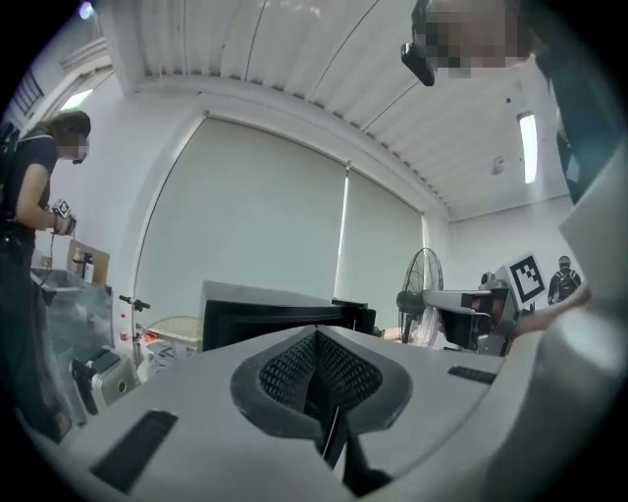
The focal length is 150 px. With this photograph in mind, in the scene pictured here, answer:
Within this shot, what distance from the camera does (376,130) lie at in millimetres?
1439

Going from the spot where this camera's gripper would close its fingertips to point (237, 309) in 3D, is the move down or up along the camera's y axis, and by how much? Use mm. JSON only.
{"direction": "down", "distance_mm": 49}

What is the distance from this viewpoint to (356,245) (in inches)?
63.03

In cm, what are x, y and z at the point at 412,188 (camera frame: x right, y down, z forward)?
(155.1, -98.6, 198.0)

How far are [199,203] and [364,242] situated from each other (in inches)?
66.04

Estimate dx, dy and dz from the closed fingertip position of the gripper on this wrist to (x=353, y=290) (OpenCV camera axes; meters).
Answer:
(0.414, 0.368, 1.407)

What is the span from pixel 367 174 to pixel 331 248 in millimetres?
1181

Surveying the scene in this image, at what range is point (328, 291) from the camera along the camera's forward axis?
1401 mm

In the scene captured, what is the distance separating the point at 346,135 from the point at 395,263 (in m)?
1.71

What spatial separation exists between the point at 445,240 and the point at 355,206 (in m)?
2.21

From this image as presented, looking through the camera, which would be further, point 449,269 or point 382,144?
point 449,269

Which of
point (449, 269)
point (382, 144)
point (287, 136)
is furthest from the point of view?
point (449, 269)

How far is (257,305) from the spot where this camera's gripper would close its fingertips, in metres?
0.20

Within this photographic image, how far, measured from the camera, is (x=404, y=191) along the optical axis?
2004 millimetres

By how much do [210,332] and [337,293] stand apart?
1.34m

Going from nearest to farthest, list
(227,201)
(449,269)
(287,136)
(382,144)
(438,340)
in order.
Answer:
(227,201)
(287,136)
(382,144)
(438,340)
(449,269)

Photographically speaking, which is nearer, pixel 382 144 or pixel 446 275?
pixel 382 144

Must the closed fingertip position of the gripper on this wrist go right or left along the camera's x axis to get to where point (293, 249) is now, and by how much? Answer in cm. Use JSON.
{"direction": "left", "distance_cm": 18.7}

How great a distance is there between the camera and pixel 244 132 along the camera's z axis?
1210 mm

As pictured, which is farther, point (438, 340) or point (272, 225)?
point (438, 340)

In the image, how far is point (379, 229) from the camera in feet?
5.86

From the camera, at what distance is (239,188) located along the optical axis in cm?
115.9

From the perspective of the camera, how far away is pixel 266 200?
1.25m

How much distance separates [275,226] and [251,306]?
1.07 metres

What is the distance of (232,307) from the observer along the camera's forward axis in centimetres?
22.7

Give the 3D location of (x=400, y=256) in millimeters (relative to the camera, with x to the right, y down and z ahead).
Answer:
(1226, 73, 1918)

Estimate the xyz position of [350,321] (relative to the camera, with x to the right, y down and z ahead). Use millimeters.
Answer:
(106, 201, 396)
